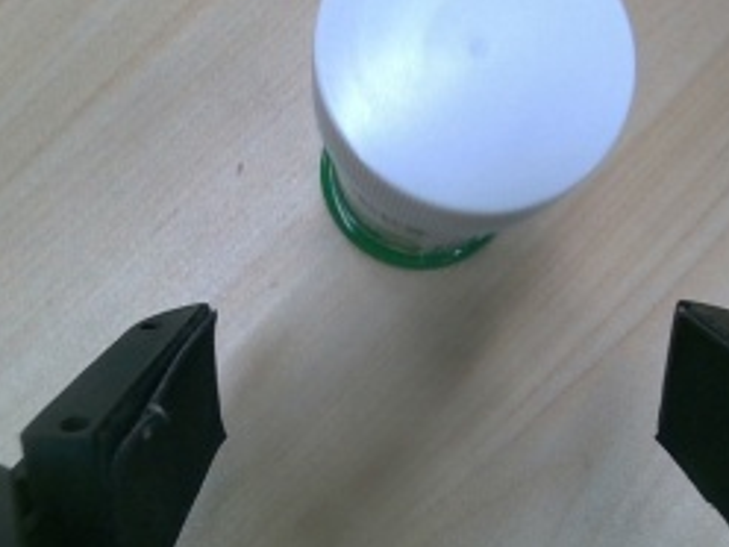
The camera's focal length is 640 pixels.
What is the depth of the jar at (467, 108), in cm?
7.8
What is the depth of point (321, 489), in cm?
12.4
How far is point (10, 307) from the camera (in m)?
0.12
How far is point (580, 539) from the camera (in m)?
0.13
